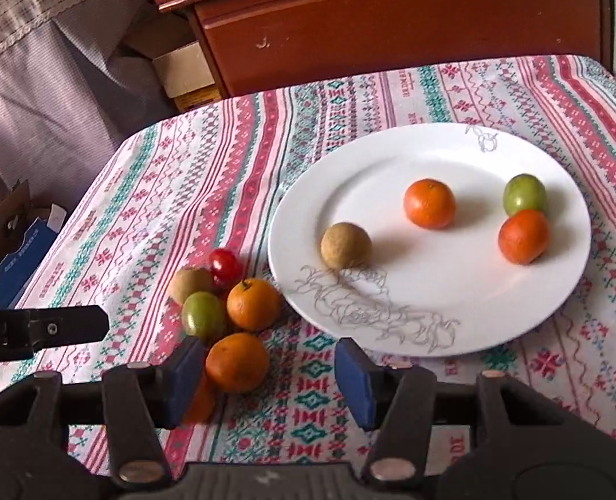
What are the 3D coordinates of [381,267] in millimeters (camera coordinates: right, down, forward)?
(43, 10, 247)

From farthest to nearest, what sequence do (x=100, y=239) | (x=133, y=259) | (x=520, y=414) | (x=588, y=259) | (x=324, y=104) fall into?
1. (x=324, y=104)
2. (x=100, y=239)
3. (x=133, y=259)
4. (x=588, y=259)
5. (x=520, y=414)

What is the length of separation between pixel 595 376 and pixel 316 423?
13.9cm

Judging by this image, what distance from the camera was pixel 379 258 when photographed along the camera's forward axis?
0.830 feet

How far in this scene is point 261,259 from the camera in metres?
0.283

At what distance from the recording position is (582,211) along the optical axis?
219mm

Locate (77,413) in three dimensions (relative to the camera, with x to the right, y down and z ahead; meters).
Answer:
(-0.050, 0.036, 0.079)

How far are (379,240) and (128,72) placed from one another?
0.496 metres

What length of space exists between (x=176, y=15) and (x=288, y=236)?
0.730m

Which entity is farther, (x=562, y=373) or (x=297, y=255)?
(x=297, y=255)

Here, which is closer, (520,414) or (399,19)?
(520,414)

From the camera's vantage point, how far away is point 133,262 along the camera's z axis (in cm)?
31.0

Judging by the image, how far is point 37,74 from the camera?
1.624 feet

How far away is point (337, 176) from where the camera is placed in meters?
0.310

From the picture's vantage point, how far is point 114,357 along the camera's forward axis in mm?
251

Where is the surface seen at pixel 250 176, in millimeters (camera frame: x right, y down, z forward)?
(-48, -62, 355)

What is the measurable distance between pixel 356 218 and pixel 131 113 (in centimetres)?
47.2

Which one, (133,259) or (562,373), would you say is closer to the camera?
(562,373)

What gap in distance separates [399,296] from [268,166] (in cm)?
18.2

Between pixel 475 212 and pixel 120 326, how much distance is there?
24.7 cm

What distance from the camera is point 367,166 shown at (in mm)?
313

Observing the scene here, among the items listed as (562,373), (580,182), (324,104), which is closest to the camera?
(562,373)

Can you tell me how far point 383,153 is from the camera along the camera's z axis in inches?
12.49
